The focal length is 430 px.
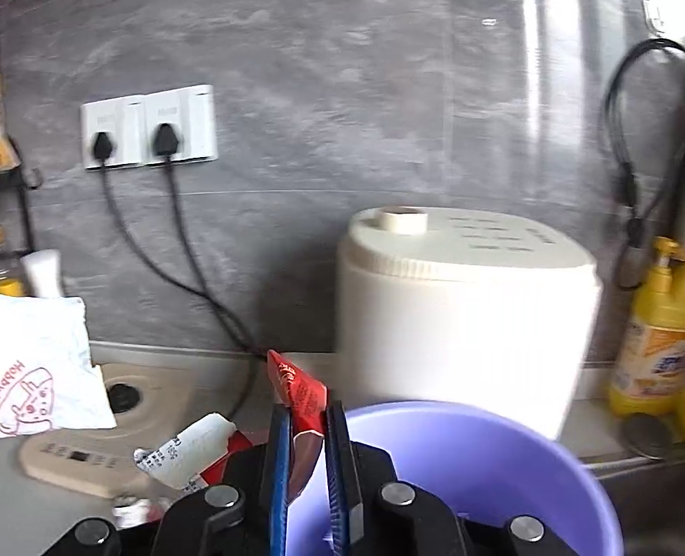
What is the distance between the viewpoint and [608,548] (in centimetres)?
14.4

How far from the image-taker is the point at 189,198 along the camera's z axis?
0.471 m

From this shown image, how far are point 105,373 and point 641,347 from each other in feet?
2.355

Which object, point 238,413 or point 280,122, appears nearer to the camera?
point 280,122

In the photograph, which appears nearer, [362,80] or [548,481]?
[548,481]

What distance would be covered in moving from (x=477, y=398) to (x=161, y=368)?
0.429 metres

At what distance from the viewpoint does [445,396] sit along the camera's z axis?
0.270 m

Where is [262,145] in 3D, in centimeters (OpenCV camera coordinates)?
(-8.6, -14.9, 44.9)

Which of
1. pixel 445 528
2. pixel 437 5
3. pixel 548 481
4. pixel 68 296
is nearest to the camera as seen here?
pixel 445 528

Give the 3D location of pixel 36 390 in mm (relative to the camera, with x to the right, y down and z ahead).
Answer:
(-148, 53, 161)

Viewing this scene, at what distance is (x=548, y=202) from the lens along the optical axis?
0.454 m

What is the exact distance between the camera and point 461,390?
0.880 ft

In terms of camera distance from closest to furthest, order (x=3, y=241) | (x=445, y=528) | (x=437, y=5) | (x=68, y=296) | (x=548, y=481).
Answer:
(x=445, y=528) < (x=548, y=481) < (x=437, y=5) < (x=3, y=241) < (x=68, y=296)

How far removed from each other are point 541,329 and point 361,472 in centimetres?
21.0

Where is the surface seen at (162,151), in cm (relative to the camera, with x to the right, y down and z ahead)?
(-20.0, -14.6, 43.5)

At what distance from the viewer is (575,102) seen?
0.411 m

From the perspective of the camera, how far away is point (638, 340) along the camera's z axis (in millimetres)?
437

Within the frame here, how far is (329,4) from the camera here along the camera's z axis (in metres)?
0.392

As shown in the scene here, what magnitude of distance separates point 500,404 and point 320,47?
0.386 m

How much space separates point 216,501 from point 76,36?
1.890ft

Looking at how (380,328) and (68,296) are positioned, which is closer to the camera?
(380,328)

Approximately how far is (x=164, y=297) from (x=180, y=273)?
44 mm

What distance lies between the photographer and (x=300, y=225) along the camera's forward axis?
0.480 m
